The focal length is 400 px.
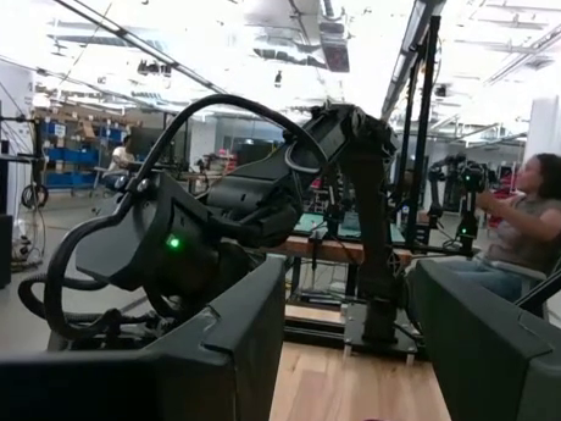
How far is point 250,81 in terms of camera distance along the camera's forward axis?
5524 mm

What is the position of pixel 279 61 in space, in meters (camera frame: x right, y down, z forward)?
(0.004, -2.005, 5.338)

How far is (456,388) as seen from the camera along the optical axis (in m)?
0.078

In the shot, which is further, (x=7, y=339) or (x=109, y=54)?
(x=109, y=54)

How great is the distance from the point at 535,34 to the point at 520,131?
117.5 cm

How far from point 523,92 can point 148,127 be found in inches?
192.95

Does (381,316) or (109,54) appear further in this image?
(109,54)

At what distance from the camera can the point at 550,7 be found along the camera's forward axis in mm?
3523

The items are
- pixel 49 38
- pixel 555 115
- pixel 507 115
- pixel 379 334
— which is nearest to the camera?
pixel 379 334

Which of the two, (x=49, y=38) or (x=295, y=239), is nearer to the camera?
(x=295, y=239)

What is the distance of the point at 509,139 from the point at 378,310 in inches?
195.81

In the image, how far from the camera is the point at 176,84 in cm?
572.1

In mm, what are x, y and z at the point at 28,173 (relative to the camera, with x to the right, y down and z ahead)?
(-2344, -344, 3957)

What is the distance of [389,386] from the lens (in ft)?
1.879

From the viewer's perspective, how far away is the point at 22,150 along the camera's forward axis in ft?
13.026

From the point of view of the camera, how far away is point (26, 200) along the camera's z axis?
393.6 centimetres

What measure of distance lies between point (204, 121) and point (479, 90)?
352.7 centimetres

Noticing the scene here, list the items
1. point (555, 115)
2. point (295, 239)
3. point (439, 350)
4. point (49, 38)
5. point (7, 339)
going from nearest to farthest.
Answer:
point (439, 350)
point (295, 239)
point (7, 339)
point (555, 115)
point (49, 38)

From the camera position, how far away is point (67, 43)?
5.281 metres

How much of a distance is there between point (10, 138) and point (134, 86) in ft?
6.813

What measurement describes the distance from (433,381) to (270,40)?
199.98 inches

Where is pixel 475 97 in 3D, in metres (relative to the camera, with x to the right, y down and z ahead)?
(2.485, -1.453, 4.782)

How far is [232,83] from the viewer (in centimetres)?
557.4
